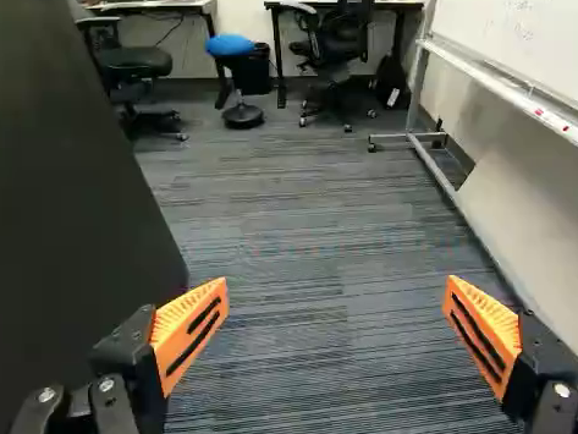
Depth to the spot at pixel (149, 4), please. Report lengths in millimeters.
about 2227 millimeters
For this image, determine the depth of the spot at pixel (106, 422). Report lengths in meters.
about 0.10 meters
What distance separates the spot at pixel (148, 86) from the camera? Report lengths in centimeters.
about 199 centimeters
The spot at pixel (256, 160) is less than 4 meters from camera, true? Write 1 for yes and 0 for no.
1
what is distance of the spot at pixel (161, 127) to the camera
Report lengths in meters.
about 2.33 meters
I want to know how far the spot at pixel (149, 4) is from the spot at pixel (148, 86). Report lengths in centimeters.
about 74 centimeters
